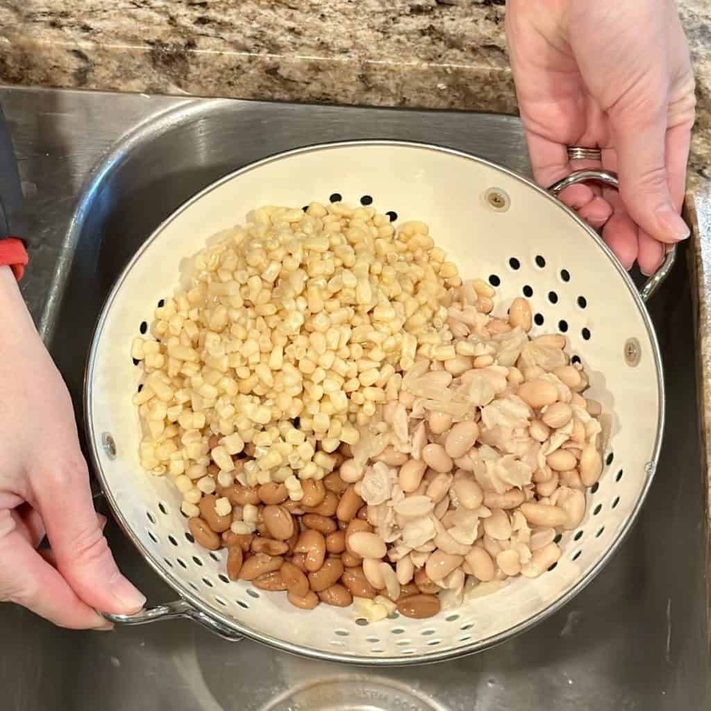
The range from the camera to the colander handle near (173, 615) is 503 mm.
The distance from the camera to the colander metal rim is 490 mm.
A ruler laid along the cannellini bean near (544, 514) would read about 22 mm.
